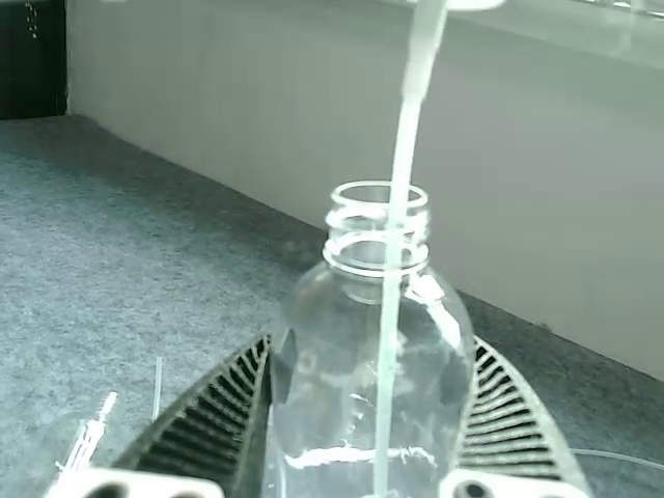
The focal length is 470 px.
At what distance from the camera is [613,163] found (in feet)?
1.30

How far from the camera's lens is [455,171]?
1.513ft

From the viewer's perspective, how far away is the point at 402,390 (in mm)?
96

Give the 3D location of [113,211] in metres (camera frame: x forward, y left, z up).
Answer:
(0.477, 0.234, 0.039)

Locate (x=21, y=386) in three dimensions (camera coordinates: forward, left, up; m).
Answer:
(0.262, 0.181, -0.077)

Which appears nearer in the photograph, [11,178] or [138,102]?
[11,178]

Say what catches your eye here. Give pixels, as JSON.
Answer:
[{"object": "clear bottle", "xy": [73, 447]}]

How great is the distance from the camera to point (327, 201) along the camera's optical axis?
0.54 m

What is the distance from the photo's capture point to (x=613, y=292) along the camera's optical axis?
1.399ft

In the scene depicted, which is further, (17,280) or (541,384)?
(541,384)

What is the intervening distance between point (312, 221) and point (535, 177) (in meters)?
0.25

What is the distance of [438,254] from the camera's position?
1.630 feet

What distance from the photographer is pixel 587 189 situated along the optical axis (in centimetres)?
41.1

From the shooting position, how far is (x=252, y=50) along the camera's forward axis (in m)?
0.53

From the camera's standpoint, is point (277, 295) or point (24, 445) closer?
point (24, 445)

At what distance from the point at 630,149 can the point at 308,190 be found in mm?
323

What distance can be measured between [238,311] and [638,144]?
1.157 feet

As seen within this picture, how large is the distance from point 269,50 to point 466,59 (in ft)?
0.72
